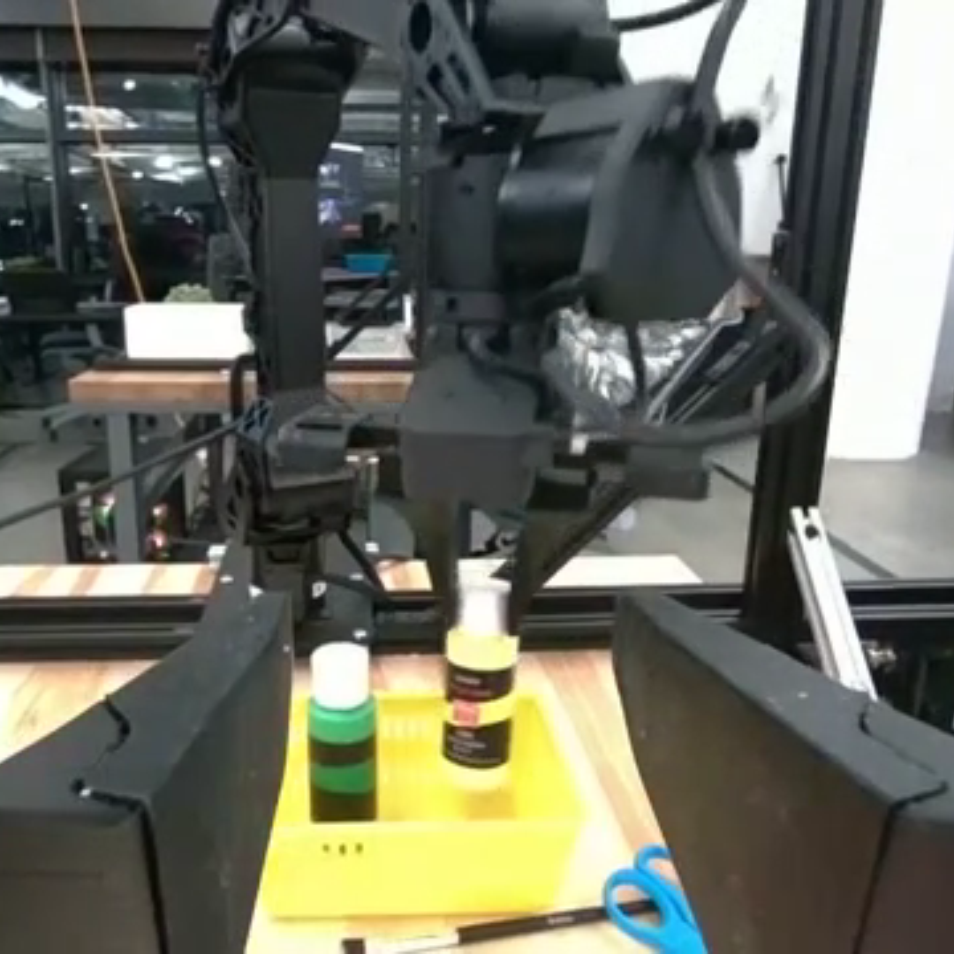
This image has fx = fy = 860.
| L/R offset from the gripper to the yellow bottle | right by 3.1 cm |
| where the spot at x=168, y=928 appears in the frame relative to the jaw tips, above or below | below |
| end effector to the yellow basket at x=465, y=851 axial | 19.2 cm |
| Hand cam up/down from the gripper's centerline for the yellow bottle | down |
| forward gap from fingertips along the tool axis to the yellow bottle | 25.3 cm |
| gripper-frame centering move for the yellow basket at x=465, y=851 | right by 2.1 cm; down by 21.5 cm |
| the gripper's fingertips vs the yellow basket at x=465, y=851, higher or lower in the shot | higher |
